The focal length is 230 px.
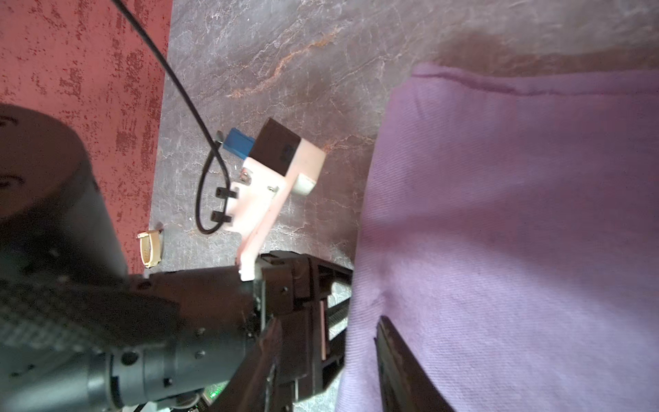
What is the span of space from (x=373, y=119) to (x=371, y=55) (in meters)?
0.052

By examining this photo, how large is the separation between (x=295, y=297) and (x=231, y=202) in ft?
0.224

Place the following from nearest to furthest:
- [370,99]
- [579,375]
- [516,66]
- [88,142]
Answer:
[579,375], [516,66], [370,99], [88,142]

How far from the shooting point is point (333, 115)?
22.1 centimetres

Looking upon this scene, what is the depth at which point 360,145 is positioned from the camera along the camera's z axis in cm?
20.5

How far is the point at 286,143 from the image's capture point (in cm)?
15.0

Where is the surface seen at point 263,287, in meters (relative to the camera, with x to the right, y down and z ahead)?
(-0.028, 0.038, 0.107)

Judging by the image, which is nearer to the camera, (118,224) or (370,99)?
(370,99)

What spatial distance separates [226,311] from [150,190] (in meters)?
0.495

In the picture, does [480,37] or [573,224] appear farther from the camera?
[480,37]

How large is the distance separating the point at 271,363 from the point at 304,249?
0.162m

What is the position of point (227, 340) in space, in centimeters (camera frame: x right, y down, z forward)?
(-4.7, 6.3, 11.2)

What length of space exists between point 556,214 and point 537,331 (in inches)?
2.12

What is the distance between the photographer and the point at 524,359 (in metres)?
0.108

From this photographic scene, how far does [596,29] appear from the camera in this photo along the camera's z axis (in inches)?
4.94

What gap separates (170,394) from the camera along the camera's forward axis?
108 mm

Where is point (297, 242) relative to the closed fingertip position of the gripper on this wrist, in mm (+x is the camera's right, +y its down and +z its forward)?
(-29, -9, 151)

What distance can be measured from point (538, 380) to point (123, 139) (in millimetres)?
625

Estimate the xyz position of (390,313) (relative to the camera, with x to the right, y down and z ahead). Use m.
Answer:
(0.041, 0.066, 0.144)

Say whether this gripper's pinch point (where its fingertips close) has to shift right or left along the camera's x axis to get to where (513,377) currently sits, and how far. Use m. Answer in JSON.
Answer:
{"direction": "right", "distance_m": 0.089}

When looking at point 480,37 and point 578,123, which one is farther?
point 480,37

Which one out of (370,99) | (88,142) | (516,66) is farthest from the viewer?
(88,142)

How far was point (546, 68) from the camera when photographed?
13.6 cm

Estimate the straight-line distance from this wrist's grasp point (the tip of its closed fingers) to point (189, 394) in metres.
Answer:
0.080

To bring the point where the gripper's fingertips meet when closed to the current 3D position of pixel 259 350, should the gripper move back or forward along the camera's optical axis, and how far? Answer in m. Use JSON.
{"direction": "back", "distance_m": 0.019}

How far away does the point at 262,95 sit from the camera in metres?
0.278

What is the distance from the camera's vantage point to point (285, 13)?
257 millimetres
